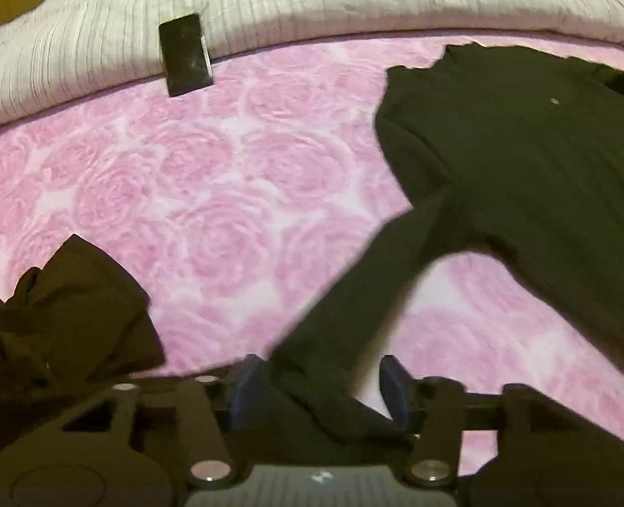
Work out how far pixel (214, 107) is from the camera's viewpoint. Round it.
Roughly 0.52 meters from the viewpoint.
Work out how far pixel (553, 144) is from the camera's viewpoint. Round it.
Roughly 0.42 meters from the viewpoint.
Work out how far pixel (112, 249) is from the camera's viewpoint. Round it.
Roughly 0.39 meters from the viewpoint.
